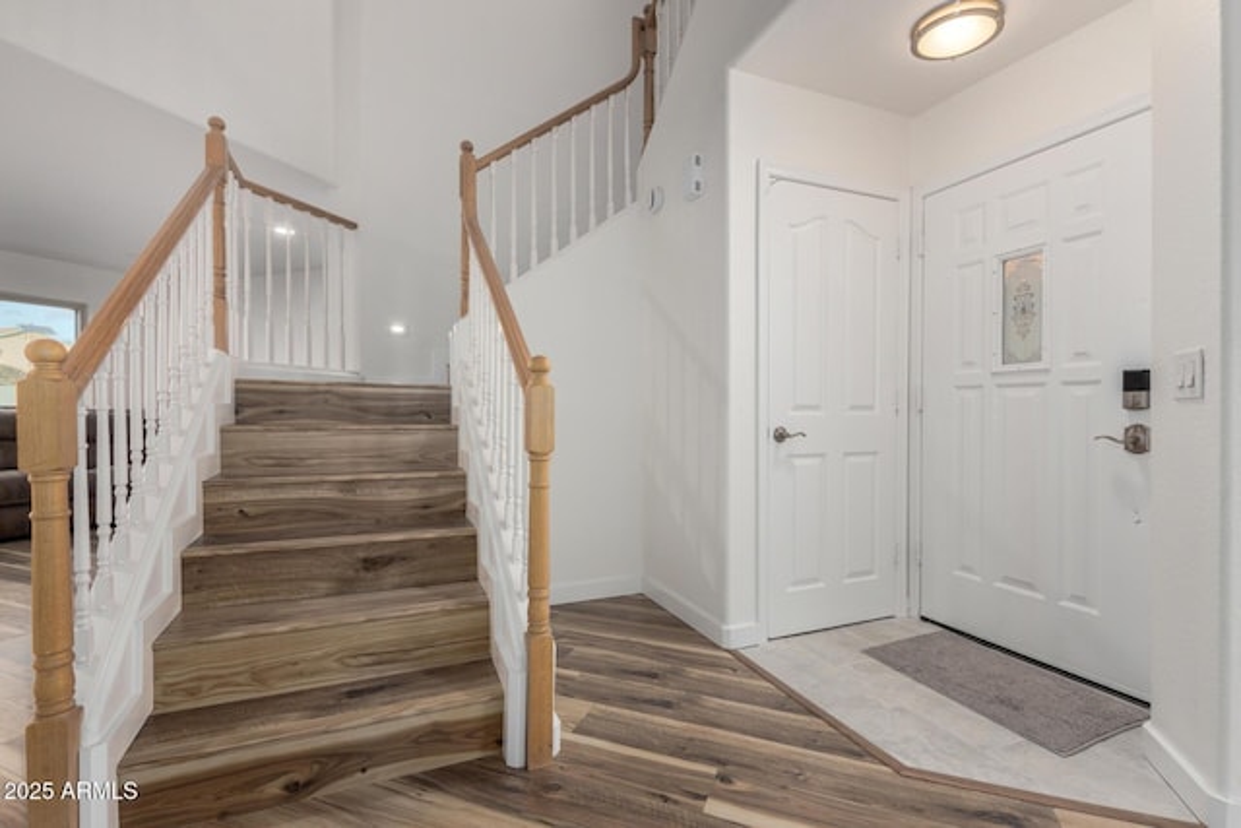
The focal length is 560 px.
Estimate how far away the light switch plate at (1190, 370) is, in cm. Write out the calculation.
Edge pixels: (1188, 349), (1188, 400)
Real size ≈ 12.6 cm
Size in the image = 400 - 349 = 51 px
Depth = focal length × real size / size in the image = 560 × 12.6 / 51 = 138.4 cm
